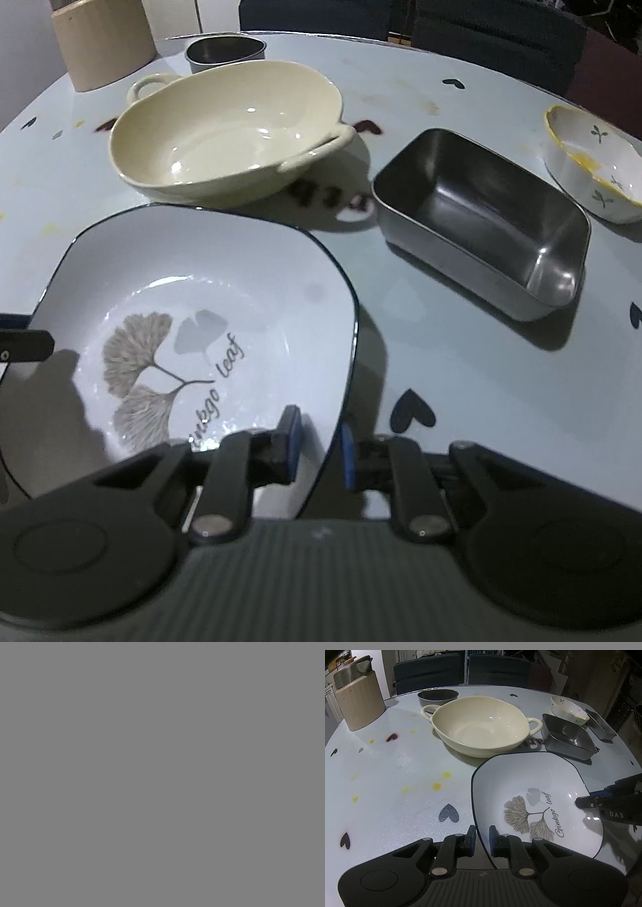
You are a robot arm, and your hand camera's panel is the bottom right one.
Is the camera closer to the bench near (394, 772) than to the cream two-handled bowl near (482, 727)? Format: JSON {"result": true}
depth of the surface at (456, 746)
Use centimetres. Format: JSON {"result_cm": 21.7}
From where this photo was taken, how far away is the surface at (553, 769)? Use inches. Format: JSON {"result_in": 8.8}
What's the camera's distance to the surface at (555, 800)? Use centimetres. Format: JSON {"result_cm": 22.4}
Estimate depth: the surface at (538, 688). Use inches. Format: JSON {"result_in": 60.6}
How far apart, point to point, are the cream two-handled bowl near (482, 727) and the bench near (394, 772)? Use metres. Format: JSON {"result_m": 0.206}
